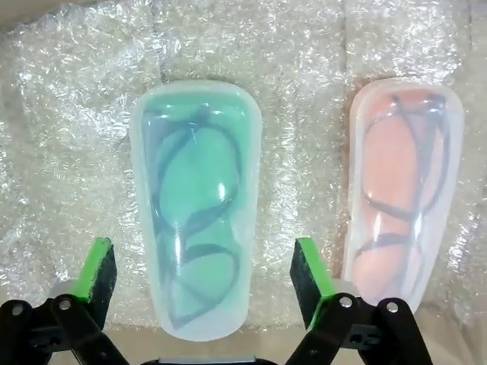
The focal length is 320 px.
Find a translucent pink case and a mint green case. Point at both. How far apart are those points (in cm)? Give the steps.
Translucent pink case: pixel (403, 199), depth ≈ 14.6 cm
Mint green case: pixel (195, 173), depth ≈ 15.6 cm
Gap in the image plane ≈ 11.1 cm
Depth gap = 15.6 - 14.6 = 1.0 cm
Straight-line distance = √(gap in the image plane² + depth gap²) = √(11.1² + 1.0²) = 11.1 cm
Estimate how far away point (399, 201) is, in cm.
14.7
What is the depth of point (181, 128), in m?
0.15
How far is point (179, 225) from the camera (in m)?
0.17
